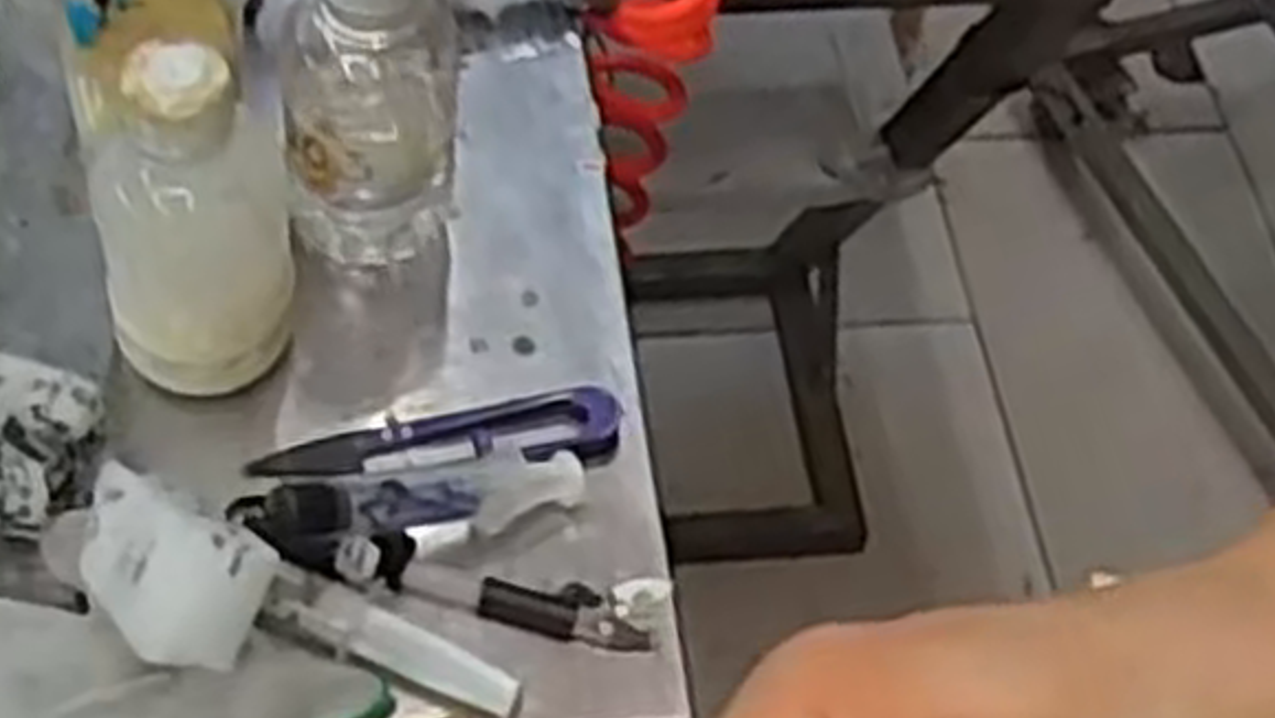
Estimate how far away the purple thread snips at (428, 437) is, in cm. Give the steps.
Edges: (245, 475), (622, 420)
Physical size: about 12.4 cm
Size in pixels = sqrt((622 - 245)^2 + (475 - 420)^2) = 381 px
Focal length: about 1740 px
Distance = focal length * physical size / size in pixels = 1740 * 12.4 / 381 = 56.6 cm
